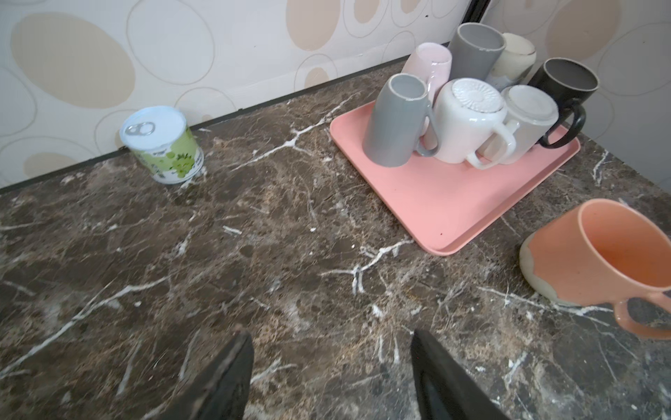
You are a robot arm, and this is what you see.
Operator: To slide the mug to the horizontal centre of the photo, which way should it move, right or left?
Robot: left
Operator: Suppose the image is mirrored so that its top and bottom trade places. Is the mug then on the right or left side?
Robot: right
